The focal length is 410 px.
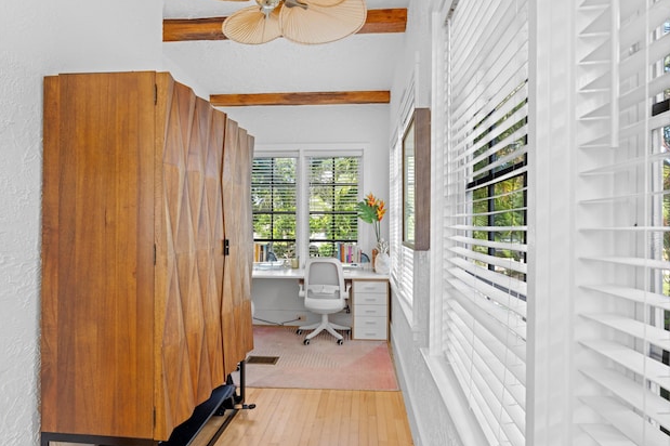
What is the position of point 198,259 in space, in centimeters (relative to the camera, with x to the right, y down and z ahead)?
(-68, 18, 204)

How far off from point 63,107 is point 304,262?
3.71 meters

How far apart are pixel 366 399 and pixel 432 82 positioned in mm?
2294

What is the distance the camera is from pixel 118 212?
1715mm

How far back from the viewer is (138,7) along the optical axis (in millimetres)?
2411

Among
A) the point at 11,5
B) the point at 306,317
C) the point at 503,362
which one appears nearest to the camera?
the point at 503,362

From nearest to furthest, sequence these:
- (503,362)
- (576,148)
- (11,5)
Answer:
(576,148) < (503,362) < (11,5)

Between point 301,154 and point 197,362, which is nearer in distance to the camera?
point 197,362

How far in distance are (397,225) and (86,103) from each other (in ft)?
9.52

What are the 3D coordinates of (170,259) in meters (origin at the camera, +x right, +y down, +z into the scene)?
(-0.70, 0.15, 1.75)

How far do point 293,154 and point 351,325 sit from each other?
225 cm

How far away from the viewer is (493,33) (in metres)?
1.12

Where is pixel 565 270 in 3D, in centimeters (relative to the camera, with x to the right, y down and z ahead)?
(40, 8, 71)

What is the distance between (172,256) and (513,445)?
4.70 feet

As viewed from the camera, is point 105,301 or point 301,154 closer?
point 105,301

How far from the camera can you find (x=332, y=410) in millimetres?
2878

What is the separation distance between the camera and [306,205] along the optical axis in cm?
525

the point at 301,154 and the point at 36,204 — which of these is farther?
the point at 301,154

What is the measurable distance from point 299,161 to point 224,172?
2.92 meters

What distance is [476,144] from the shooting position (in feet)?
4.26

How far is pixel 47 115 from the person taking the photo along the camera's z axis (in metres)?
1.73

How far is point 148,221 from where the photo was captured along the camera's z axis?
5.58ft

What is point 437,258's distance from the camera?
1.78m
